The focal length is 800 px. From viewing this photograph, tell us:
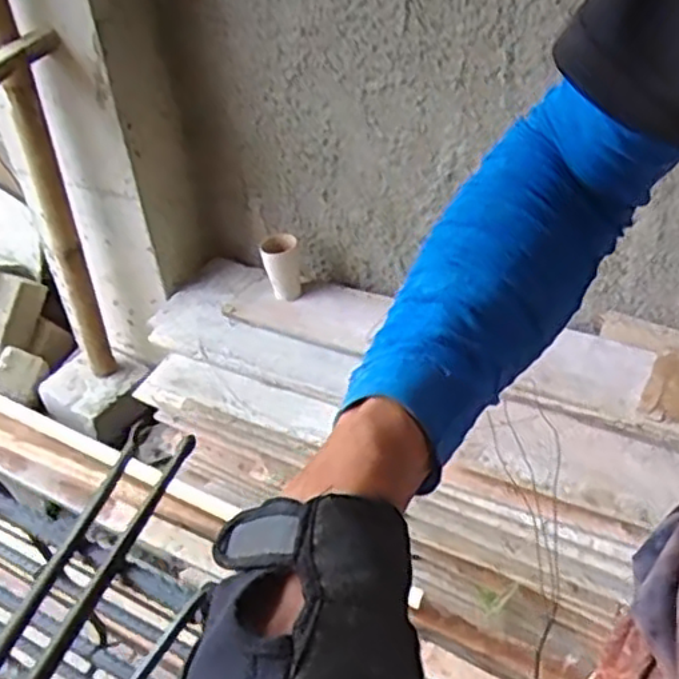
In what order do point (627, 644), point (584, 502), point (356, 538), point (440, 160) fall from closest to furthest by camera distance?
point (356, 538) < point (627, 644) < point (584, 502) < point (440, 160)

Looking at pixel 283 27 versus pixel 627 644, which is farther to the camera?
pixel 283 27

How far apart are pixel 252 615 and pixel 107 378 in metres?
1.731

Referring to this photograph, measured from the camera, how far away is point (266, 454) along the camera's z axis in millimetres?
1570

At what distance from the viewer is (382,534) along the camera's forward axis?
10.94 inches

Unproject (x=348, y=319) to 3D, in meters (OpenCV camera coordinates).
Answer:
(0.019, -0.040, 1.591)

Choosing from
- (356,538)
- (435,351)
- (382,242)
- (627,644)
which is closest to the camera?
(356,538)

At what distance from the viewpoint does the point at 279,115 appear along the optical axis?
60.60 inches

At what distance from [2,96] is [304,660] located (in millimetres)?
1750

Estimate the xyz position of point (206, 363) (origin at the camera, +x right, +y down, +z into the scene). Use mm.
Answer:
(-270, 49, 1611)

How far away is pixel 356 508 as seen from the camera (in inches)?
10.95

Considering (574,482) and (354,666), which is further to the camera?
(574,482)

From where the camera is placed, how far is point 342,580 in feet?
0.841

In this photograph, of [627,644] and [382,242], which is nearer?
[627,644]

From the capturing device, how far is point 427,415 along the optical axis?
31.4cm

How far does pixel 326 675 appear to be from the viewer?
232 millimetres

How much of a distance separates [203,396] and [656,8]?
4.337ft

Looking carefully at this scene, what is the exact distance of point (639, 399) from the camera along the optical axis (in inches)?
51.18

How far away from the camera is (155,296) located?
1826 mm

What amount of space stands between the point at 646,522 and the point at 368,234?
2.476 feet

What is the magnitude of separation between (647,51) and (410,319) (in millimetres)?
136

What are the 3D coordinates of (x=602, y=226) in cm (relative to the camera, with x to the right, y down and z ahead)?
(12.7, -5.5, 38.6)

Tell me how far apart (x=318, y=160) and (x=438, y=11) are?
1.292 ft
